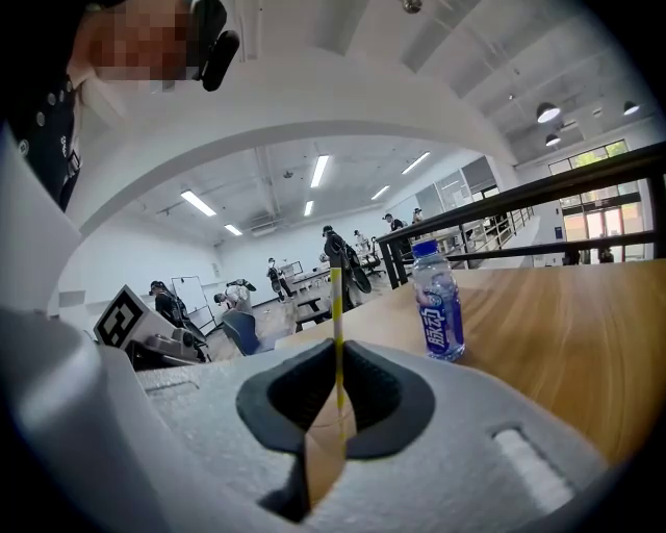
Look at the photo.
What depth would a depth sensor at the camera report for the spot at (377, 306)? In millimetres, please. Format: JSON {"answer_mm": 581}
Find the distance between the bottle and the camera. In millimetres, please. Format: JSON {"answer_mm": 204}
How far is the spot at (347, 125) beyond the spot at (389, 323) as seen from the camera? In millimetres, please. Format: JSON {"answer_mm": 825}
